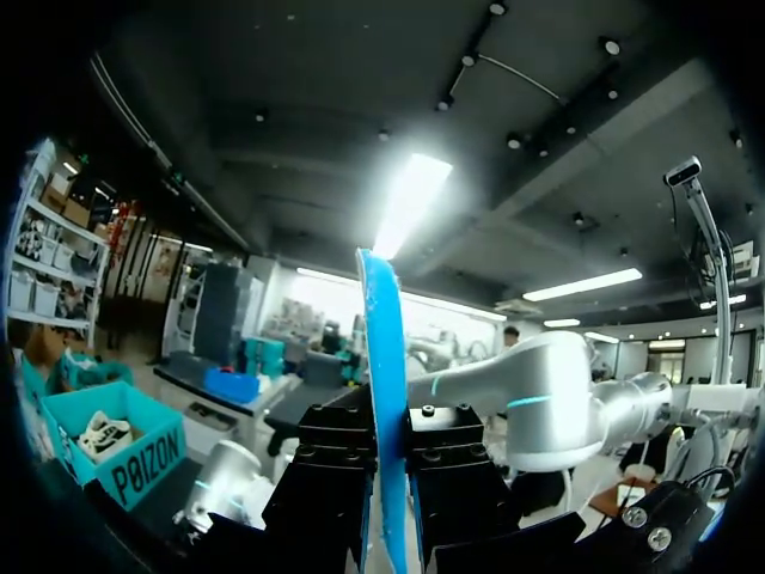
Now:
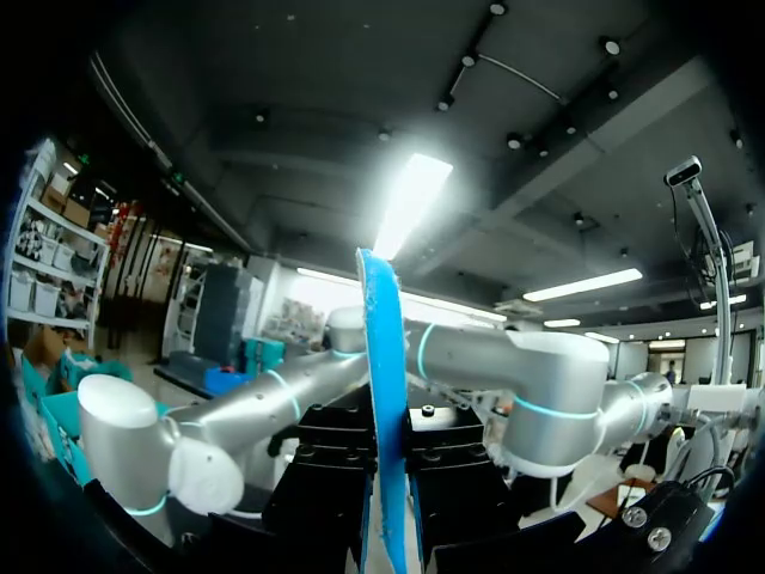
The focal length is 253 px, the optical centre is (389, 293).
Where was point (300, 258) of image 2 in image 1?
[300, 258]
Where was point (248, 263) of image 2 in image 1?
[247, 263]
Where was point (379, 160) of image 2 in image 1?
[379, 160]
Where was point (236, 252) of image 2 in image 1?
[235, 252]
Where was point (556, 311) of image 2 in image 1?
[556, 311]
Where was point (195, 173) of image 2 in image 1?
[194, 173]
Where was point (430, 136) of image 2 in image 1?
[430, 136]
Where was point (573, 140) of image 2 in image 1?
[573, 140]
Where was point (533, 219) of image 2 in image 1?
[533, 219]
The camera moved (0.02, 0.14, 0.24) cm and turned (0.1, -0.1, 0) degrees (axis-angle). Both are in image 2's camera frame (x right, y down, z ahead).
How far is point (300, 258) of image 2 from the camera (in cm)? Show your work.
In image 1: (300, 258)
Lens distortion: small
Without the rotation = (300, 258) rotated by (-0.1, 0.1, 0) degrees = (301, 258)
Shift in x = 301 − 300 = 1 px, too small to triangulate
Estimated depth ≈ 457.0 cm
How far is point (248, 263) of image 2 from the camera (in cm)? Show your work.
In image 1: (247, 263)
Lens distortion: too large to triangulate
Estimated depth ≈ 450.4 cm
